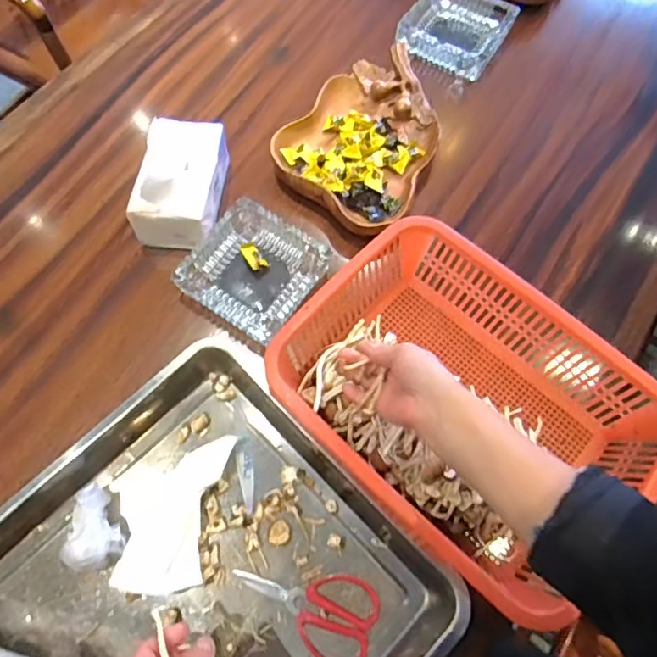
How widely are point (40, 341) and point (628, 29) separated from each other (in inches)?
41.14

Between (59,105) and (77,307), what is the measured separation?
1.189 ft

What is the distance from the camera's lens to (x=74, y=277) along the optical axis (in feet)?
2.167

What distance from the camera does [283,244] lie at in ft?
2.222

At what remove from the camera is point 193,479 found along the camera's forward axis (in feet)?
1.854

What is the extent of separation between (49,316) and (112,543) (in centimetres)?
29.1

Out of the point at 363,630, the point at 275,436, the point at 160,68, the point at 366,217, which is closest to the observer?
the point at 363,630

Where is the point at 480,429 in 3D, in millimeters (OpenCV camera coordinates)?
(116, 77, 409)

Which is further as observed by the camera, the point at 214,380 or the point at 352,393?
the point at 214,380

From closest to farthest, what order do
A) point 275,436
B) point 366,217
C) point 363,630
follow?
1. point 363,630
2. point 275,436
3. point 366,217

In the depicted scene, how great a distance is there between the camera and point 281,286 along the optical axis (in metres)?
0.664

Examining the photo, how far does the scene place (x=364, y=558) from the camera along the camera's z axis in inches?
21.79

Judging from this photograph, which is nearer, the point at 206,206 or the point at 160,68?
the point at 206,206

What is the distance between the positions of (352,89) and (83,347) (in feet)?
1.714

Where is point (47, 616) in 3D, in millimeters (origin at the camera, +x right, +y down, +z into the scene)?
(-292, 297, 532)

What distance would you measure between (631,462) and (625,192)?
0.415 meters

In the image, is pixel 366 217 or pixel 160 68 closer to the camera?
pixel 366 217

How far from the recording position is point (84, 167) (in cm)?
73.2

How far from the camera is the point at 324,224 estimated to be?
2.337 feet

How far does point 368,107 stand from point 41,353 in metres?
0.564

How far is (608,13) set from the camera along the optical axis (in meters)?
0.908

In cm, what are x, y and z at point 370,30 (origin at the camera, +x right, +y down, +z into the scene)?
(6.9, -50.2, 85.9)

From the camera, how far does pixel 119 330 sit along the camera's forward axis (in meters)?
0.638
